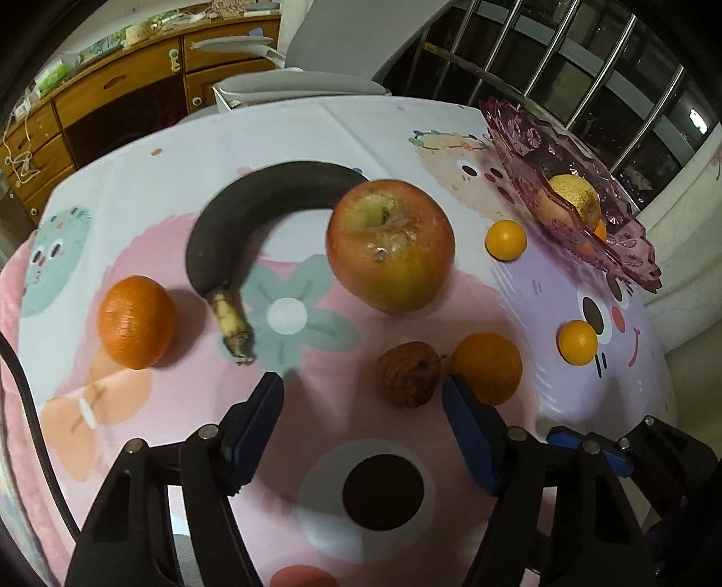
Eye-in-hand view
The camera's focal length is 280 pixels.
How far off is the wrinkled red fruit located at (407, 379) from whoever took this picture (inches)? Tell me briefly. Roughly 4.6 inches from the viewpoint.
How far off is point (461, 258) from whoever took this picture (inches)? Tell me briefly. Roughly 7.3 inches from the viewpoint.
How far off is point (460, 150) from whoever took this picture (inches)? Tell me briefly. Roughly 10.5 inches from the viewpoint.
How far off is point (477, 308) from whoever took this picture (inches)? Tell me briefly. Roughly 6.7 inches from the viewpoint.
